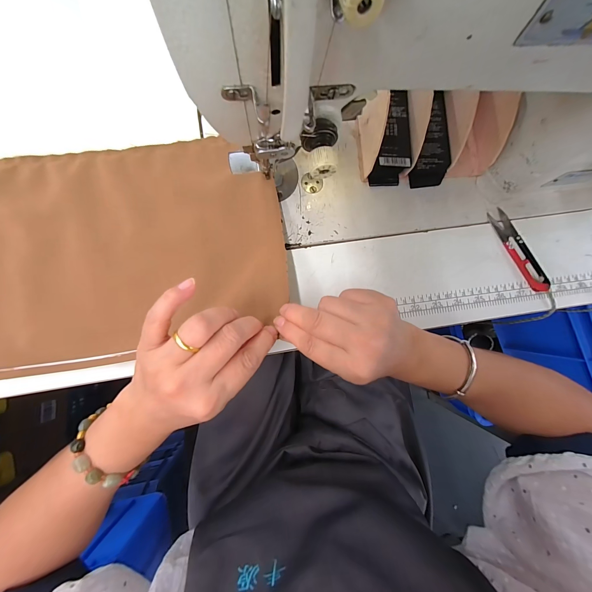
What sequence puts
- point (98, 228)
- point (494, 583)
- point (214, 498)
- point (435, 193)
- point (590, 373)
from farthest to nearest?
point (590, 373)
point (214, 498)
point (435, 193)
point (98, 228)
point (494, 583)

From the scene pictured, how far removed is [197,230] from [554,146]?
358 millimetres

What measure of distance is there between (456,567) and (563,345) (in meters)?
0.41

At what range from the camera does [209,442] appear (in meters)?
0.36

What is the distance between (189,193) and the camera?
28.9cm

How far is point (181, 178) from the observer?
0.29m

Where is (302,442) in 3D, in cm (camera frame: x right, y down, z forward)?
(1.0, 20.8, 37.3)

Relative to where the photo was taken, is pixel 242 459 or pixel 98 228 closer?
pixel 98 228

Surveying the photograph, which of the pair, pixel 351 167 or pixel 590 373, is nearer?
pixel 351 167

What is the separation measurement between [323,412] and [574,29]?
444mm

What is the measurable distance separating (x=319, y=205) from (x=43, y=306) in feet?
1.03

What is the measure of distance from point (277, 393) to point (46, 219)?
0.35 metres

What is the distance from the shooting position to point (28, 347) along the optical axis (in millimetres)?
269

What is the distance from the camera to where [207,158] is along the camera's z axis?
0.30 metres

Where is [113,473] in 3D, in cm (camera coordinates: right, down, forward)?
(-14.9, 14.5, 21.5)

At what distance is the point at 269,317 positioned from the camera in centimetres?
24.8

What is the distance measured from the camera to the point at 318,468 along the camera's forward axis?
1.150 ft

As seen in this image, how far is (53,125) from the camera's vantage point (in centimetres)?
37.4

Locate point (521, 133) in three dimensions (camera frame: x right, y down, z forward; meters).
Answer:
(0.230, -0.166, 0.267)

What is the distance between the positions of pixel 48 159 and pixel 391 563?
499mm

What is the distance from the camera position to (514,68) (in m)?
0.14

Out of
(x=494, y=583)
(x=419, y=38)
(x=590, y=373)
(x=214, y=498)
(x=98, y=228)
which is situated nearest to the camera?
(x=419, y=38)

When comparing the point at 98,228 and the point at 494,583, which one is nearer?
the point at 494,583
